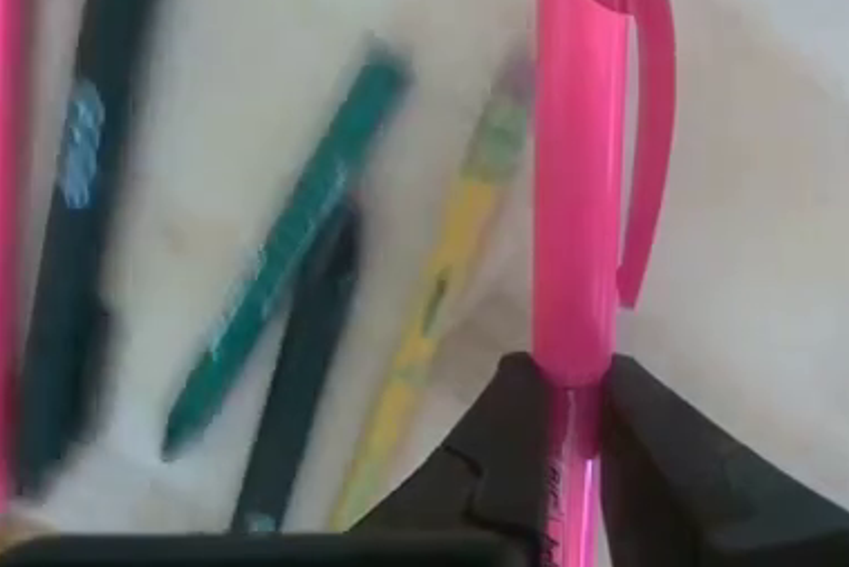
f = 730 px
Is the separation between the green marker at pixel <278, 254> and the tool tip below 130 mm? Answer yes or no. Yes
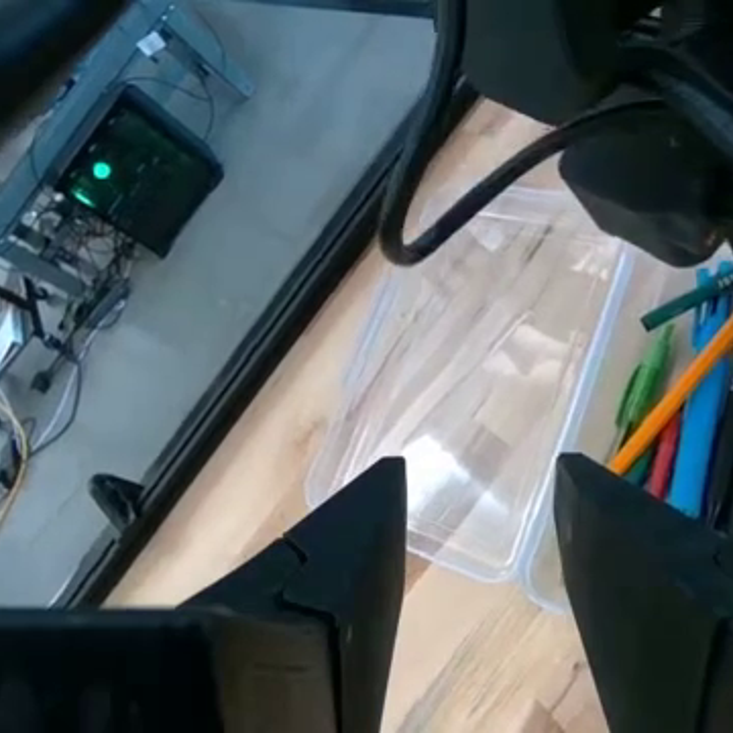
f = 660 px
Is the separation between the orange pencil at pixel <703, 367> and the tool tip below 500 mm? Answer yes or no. Yes
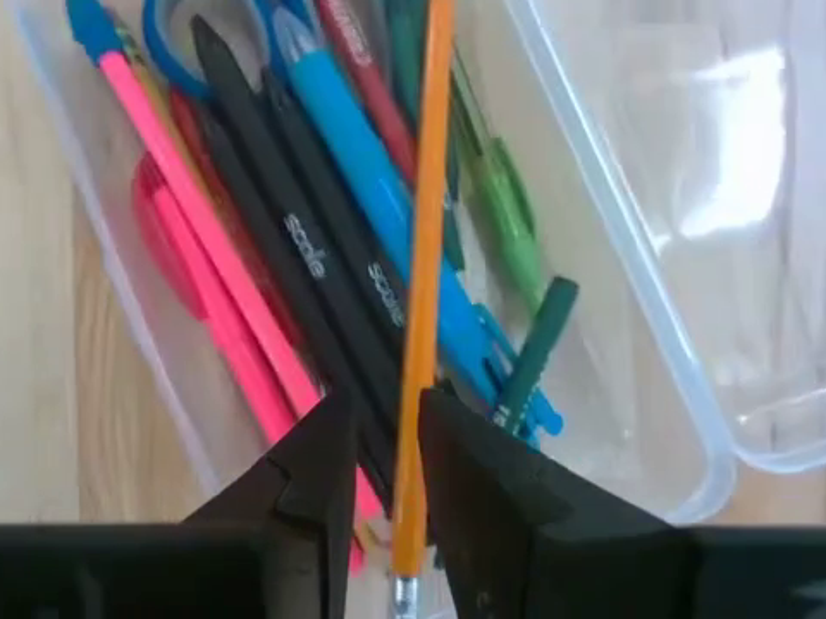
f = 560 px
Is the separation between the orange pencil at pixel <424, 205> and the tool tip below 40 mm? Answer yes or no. No
